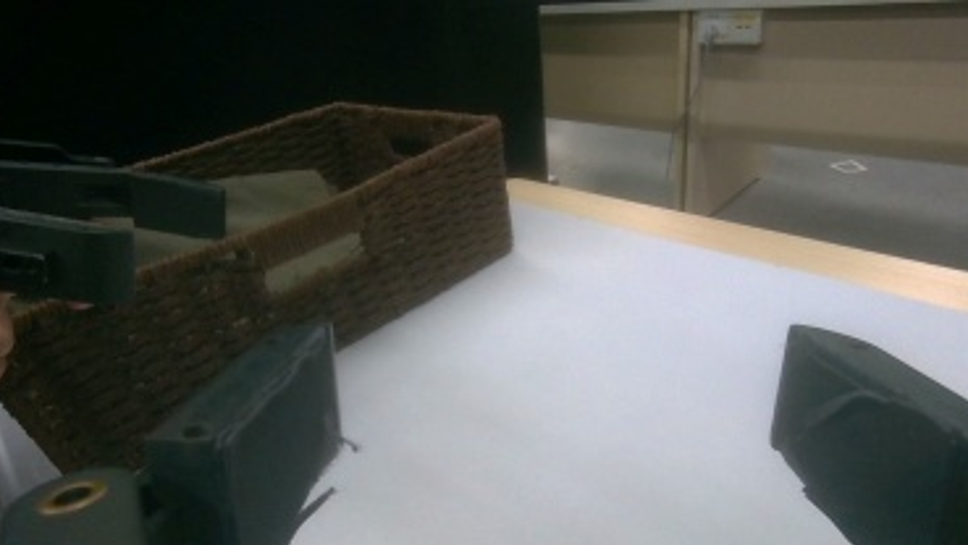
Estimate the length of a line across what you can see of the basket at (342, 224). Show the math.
True size: about 36.9 cm
Edges: (2, 384), (496, 119)
Apparent size = sqrt((496 - 2)^2 + (384 - 119)^2) = 561 px
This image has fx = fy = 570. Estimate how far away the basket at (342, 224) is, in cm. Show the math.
Depth = focal length * true size / apparent size = 570 * 36.9 / 561 = 37.5 cm
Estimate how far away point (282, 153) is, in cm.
60.8
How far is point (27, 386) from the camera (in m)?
0.30
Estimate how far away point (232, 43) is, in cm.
113.7
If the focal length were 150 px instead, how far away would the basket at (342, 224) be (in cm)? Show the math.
Depth = focal length * true size / apparent size = 150 * 36.9 / 561 = 9.9 cm
